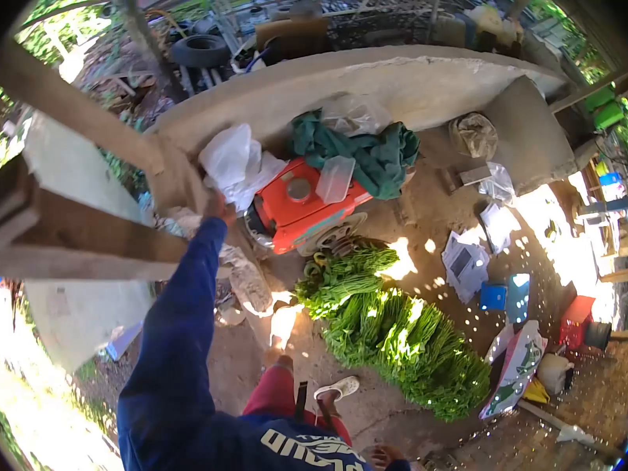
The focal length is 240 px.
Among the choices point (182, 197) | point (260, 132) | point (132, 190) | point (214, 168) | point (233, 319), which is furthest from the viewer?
point (132, 190)

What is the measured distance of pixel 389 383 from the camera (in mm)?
1161

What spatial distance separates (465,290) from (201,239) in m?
1.533

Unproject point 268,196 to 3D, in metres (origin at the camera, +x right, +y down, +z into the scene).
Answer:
(-0.170, -0.145, 0.883)

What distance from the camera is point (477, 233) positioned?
139.0 cm

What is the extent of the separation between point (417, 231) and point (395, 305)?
491mm

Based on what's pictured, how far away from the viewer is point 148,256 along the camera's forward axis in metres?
0.636

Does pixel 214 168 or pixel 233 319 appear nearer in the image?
pixel 214 168

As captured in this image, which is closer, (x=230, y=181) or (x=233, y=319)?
(x=230, y=181)

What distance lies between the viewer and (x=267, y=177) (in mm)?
817

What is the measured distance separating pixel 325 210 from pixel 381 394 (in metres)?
1.201

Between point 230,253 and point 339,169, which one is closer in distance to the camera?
point 339,169

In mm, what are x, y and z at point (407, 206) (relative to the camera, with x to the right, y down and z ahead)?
(525, -166, 1278)

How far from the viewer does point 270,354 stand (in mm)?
893

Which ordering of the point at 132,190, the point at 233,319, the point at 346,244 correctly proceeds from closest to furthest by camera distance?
the point at 346,244
the point at 233,319
the point at 132,190

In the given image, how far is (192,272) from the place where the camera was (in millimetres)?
399

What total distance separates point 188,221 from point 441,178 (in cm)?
155.2

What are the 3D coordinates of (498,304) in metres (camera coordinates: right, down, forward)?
(1.378, 0.500, 1.355)

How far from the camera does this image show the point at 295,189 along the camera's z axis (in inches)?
33.53

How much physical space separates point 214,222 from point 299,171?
0.421m

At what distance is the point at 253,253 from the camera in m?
1.265

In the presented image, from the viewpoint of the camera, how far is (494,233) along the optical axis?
133.5 centimetres

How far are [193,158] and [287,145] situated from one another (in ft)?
1.222
